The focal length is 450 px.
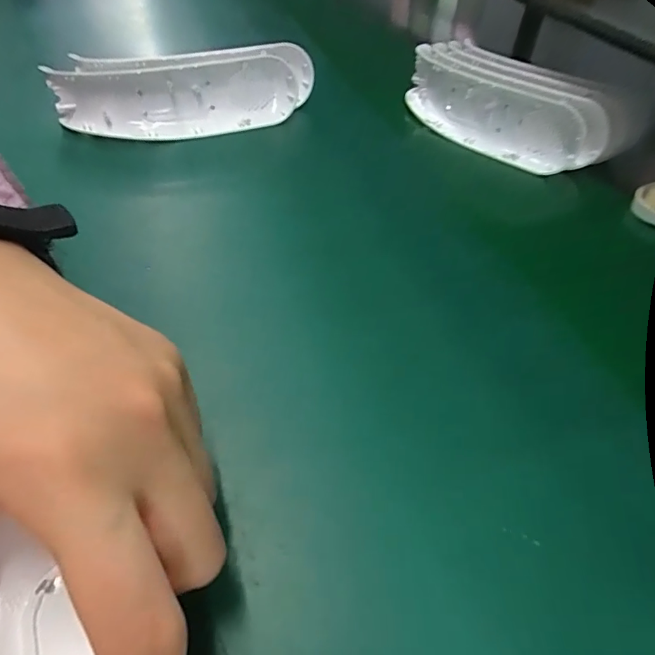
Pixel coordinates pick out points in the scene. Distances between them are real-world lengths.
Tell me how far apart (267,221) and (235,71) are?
0.438 ft

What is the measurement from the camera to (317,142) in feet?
1.394

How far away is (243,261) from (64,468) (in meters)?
0.380

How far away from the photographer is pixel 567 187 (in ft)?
1.224

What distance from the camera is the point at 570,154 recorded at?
347 millimetres

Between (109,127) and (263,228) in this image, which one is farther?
(263,228)

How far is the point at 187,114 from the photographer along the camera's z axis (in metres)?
0.372

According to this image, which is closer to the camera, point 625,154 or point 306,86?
point 625,154

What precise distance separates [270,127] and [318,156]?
0.188ft

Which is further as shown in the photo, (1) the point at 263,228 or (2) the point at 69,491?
(1) the point at 263,228

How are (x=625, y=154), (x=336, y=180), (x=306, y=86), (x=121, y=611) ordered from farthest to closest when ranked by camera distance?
(x=336, y=180) → (x=306, y=86) → (x=625, y=154) → (x=121, y=611)

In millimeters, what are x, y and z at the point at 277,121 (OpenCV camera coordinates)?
(-43, -177, 392)

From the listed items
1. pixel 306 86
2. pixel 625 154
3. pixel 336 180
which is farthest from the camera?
pixel 336 180

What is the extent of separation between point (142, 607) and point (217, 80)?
1.260 ft

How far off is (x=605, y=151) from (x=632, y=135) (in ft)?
0.067

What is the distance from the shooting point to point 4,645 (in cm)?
11.8

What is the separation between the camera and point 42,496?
0.100 m

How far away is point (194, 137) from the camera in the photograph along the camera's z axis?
0.375 m

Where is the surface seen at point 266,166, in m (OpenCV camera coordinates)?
(-0.056, -0.147, 0.415)

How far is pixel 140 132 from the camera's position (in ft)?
1.190

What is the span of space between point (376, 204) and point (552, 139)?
18.4cm

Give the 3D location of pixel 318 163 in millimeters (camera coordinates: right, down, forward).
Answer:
(-9, -156, 434)

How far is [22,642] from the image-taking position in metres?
0.120
